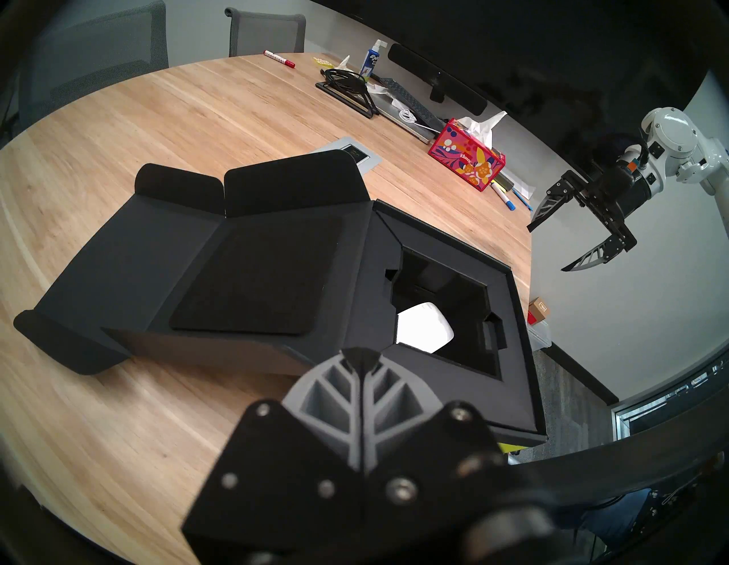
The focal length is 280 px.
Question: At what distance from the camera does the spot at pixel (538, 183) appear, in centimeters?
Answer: 117.8 centimetres

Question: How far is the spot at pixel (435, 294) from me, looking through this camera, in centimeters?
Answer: 34.8 centimetres

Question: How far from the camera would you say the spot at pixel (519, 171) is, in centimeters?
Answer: 118.2 centimetres

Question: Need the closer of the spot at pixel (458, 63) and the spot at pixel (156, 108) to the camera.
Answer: the spot at pixel (156, 108)

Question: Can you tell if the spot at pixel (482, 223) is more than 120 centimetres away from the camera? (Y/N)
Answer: N

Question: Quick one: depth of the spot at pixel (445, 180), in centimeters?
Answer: 83.8 centimetres

